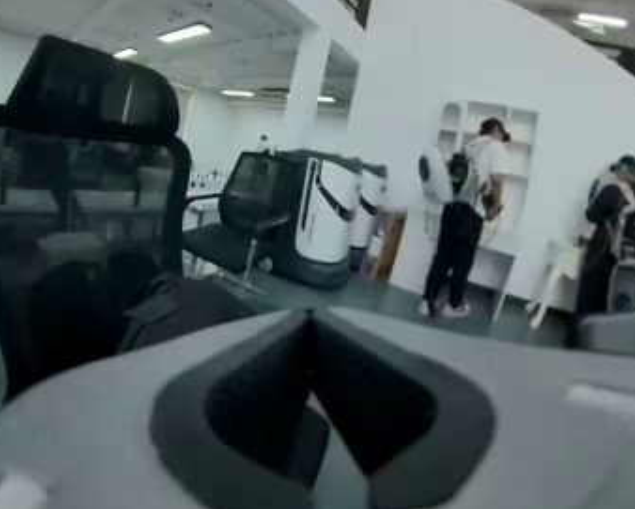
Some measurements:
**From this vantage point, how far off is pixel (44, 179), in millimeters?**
358 mm.

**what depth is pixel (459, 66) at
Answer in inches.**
92.9 in.

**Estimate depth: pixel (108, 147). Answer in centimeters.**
45.4 cm.

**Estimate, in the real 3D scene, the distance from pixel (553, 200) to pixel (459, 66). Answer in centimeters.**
163.6 cm.

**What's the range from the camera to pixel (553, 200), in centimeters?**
223.4 cm.

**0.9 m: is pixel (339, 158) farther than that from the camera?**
Yes.

